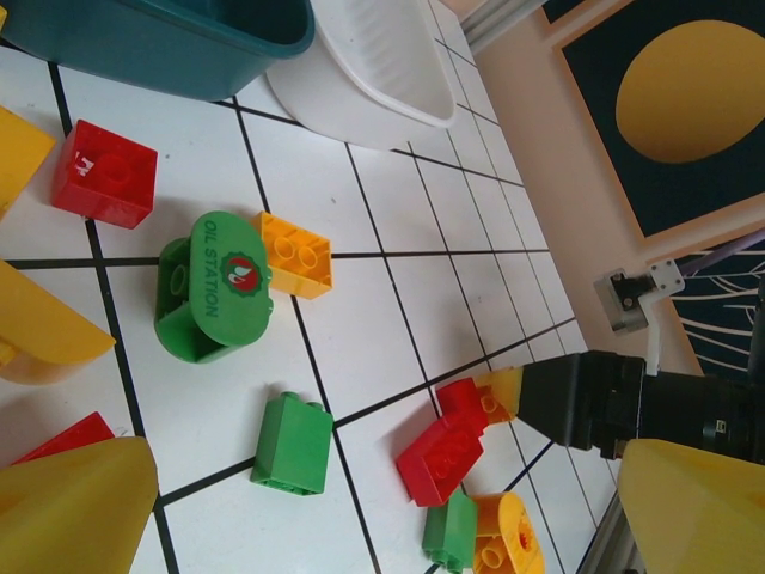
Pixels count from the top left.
To grasp the green brick at pixel (293, 443), what opening width is needed? (Unit: inches) Answer: 1.4
Check which of the green brick at pixel (293, 443) and the red brick at pixel (445, 457) is farther from the camera. Answer: red brick
Estimate depth: the orange brick at pixel (297, 254). (Unit: inches) Answer: 10.0
